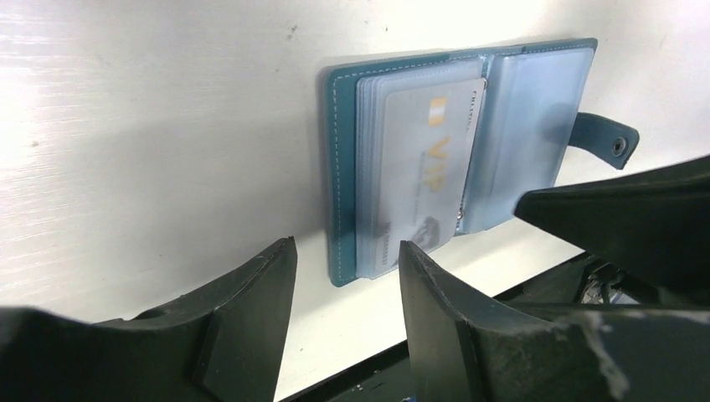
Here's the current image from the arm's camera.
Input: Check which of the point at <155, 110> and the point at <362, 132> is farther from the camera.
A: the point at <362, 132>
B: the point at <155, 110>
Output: A
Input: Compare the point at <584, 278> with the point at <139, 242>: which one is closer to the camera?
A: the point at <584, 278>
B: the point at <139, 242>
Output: B
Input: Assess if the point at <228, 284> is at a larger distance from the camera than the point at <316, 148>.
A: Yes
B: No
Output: B
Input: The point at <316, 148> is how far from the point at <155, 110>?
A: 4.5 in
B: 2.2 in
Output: B
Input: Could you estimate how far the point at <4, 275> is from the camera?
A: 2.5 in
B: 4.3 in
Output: B
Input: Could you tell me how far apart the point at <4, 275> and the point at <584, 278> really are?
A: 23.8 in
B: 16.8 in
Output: B
